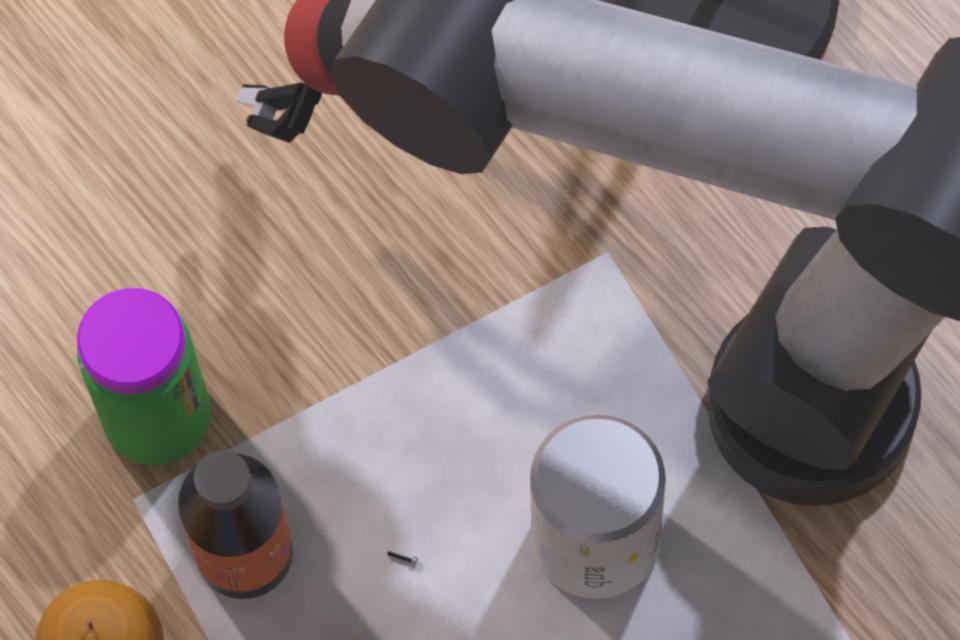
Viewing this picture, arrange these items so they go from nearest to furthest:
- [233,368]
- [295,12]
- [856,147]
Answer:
[856,147], [295,12], [233,368]

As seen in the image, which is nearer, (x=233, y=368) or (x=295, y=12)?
(x=295, y=12)

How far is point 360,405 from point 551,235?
0.515 feet

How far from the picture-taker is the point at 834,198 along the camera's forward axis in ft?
4.779

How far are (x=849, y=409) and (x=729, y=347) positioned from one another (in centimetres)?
7.9

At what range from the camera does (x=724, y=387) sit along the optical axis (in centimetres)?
171.4

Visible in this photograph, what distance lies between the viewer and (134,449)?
178.5 centimetres

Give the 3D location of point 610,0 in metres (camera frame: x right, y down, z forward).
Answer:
(0.080, -0.196, 1.903)

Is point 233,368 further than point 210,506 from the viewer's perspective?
Yes

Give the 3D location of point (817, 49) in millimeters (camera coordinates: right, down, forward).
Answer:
(206, -165, 1890)

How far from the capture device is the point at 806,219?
6.112 feet

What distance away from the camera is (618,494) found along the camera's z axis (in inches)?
66.20

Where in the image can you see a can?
(597, 506)

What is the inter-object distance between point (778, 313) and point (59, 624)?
431 millimetres

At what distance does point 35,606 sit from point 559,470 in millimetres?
324

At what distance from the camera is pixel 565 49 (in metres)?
1.495

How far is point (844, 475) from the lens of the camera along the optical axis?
5.781 ft

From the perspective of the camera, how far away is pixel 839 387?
5.493ft
